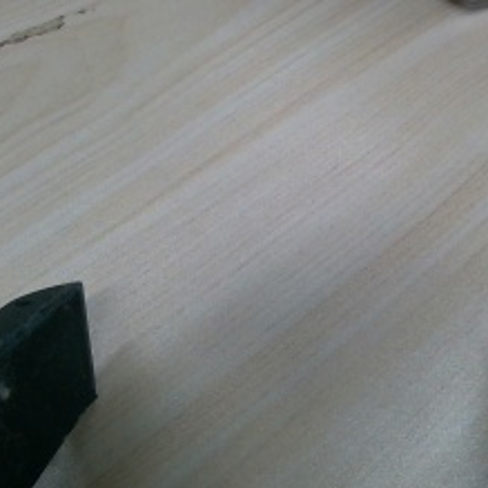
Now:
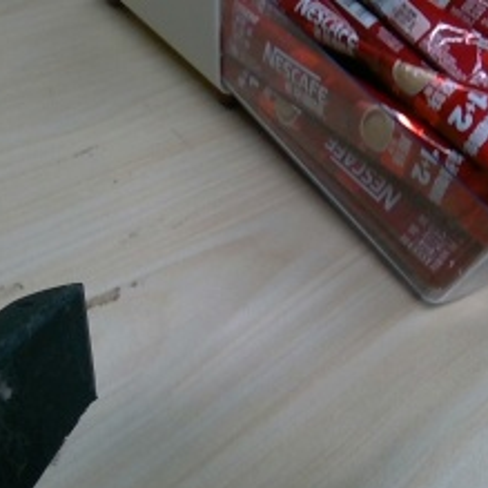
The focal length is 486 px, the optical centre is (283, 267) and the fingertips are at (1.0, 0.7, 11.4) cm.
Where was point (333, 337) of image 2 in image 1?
[345, 47]
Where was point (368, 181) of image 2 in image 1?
out of view
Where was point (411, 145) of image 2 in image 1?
out of view
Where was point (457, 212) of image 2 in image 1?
out of view
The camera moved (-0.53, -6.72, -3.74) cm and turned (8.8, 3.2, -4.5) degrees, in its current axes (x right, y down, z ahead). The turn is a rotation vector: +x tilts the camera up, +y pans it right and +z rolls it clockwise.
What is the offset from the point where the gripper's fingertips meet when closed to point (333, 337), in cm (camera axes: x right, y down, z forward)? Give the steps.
Same point in image 1: (345, 47)
Lens distortion: small
Corrected for the turn = (345, 47) rotated by (-8.8, -3.2, 4.5) degrees = (328, 137)
Parallax in y = 137 − 337 = -200 px
Pixels from centre = 137 − 267 = -130 px
Depth = (focal length × move down − pixels from centre × move ahead) / parallax = (486 × (-6.72) − (-130) × (-3.74)) / (-200) = (-3265.92 − 486.2) / (-200) = -3752.12 / (-200) = 18.8 cm
Right of the camera = (x − centre x) × depth / focal length = (333 − 283) × 18.8 / 486 = 1.9 cm
Down from the camera = (y − centre y) × depth / focal length = (337 − 267) × 18.8 / 486 = 2.7 cm
From the fingertips = (right, down, depth) − fingertips = (1.9, 2.7, 18.8) − (1.0, 0.7, 11.4) = (0.9, 2.0, 7.4) cm
Would closing now pinch that exact spot? no
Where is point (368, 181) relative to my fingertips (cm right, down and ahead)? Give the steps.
Same point in image 1: out of view, so can't triangulate
Depth by eye ≈ 19.2 cm
Right of the camera = (x − centre x) × depth / focal length = (368 − 283) × 19.2 / 486 = 3.4 cm
Down from the camera = (y − centre y) × depth / focal length = (181 − 267) × 19.2 / 486 = -3.4 cm
From the fingertips = (right, down, depth) − fingertips = (3.4, -3.4, 19.2) − (1.0, 0.7, 11.4) = (2.4, -4.1, 7.8) cm
Would closing now pinch that exact spot? no
